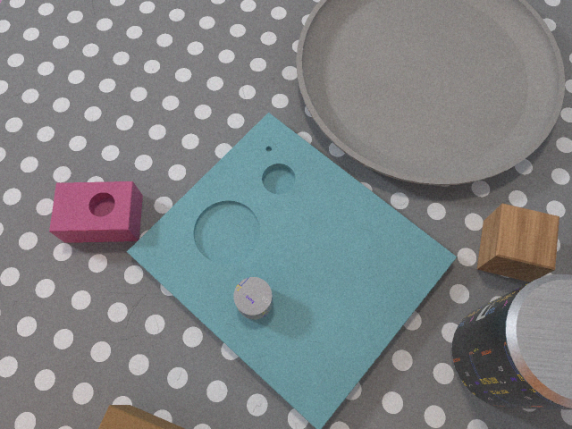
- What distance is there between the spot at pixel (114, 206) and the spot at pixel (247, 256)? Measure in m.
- 0.109 metres.
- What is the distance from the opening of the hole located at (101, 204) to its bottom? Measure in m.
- 0.012 metres.
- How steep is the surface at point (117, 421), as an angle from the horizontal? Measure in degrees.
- 0°.
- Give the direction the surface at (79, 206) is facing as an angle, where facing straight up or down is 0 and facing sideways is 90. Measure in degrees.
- 0°.
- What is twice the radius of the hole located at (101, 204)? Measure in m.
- 0.020 metres.
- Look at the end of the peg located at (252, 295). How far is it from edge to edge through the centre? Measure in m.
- 0.027 metres.
